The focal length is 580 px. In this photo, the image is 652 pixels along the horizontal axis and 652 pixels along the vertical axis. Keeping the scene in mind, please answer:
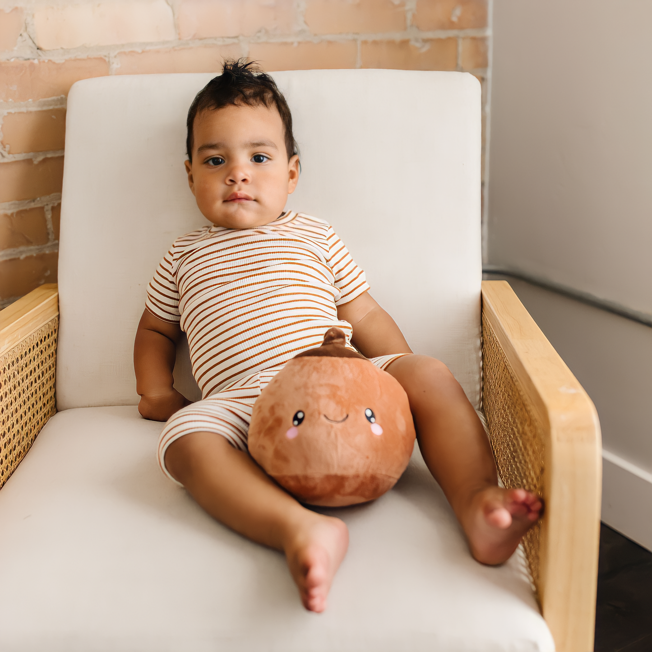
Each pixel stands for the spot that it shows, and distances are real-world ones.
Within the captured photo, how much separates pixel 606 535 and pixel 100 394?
3.32ft

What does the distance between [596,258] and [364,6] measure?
0.69 meters

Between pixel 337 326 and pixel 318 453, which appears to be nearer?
pixel 318 453

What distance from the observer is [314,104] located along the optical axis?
0.99m

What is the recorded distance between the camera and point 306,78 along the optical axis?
1.00m

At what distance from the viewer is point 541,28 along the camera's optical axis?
116cm

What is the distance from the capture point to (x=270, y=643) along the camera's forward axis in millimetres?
505

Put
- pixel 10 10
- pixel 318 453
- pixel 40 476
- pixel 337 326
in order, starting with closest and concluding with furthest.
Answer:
pixel 318 453
pixel 40 476
pixel 337 326
pixel 10 10

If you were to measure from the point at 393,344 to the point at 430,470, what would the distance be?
276 mm

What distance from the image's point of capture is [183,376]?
100cm

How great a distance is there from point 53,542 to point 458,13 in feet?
3.96

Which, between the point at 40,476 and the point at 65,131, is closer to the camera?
the point at 40,476

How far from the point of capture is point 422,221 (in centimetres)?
98

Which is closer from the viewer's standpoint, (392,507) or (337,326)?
(392,507)

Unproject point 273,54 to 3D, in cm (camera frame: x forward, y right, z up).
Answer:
(118, -11, 55)

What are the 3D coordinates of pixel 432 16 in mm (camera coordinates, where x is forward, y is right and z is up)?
(1202, 220, 641)

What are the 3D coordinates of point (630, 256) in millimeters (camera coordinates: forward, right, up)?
(1050, 551, 126)

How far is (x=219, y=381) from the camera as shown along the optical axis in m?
0.85

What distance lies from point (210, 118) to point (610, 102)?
704 millimetres

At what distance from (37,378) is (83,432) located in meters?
0.14

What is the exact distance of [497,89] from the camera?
1.28 meters

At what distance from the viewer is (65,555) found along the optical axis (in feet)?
1.94

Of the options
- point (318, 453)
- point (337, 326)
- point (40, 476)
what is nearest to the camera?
point (318, 453)
